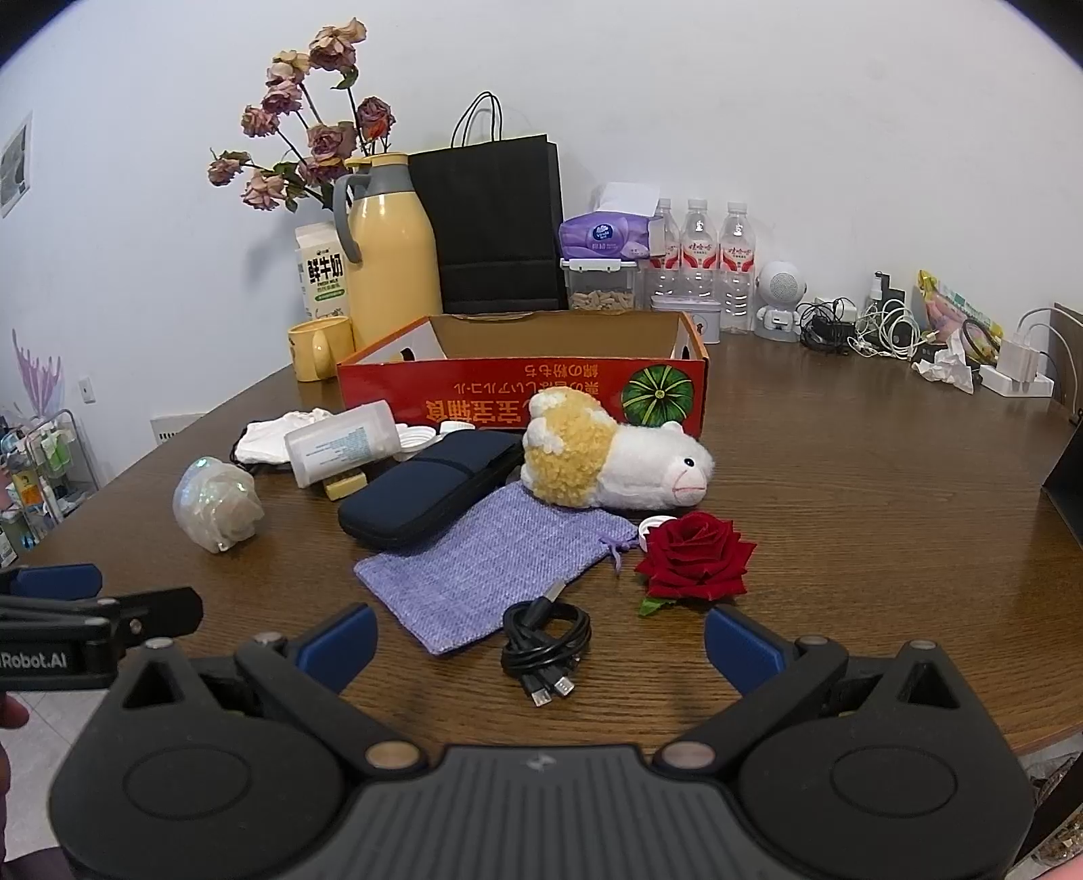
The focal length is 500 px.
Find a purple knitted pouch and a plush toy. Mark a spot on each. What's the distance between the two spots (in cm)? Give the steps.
Purple knitted pouch: at (513, 545), depth ~ 29.0 cm
Plush toy: at (584, 459), depth ~ 28.9 cm
Gap across the image ~ 6.4 cm
Depth gap = 29.0 - 28.9 = 0.1 cm
Straight-line distance = sqrt(gap across the image**2 + depth gap**2) = sqrt(6.4**2 + 0.1**2) = 6.4 cm
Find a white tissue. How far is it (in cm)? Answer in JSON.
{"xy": [949, 367], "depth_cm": 53.4}
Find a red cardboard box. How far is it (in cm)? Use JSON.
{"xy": [468, 367], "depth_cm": 40.6}
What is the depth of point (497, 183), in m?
0.663
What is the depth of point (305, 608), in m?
0.254
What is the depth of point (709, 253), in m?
0.713
